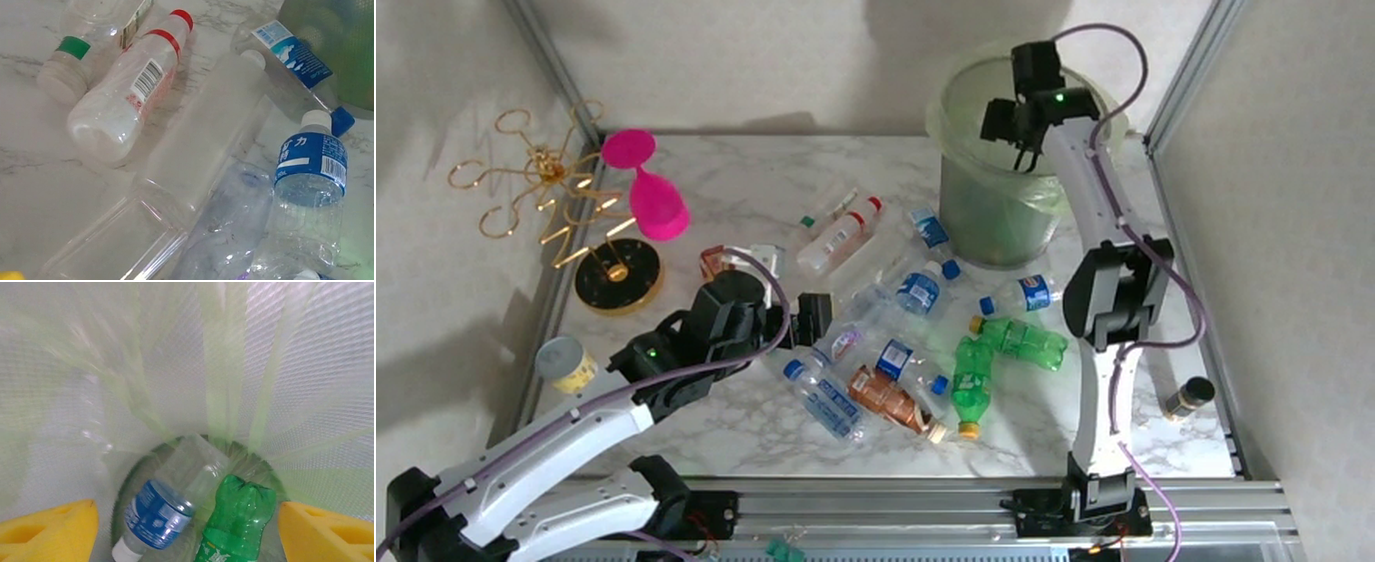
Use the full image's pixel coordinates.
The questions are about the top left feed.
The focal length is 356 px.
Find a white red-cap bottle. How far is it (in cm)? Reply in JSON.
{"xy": [123, 102], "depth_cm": 28.3}
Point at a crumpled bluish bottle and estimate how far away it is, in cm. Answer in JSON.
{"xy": [213, 257], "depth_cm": 26.6}
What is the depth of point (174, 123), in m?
0.30
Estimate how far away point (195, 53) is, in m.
0.41
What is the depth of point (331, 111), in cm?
37.0
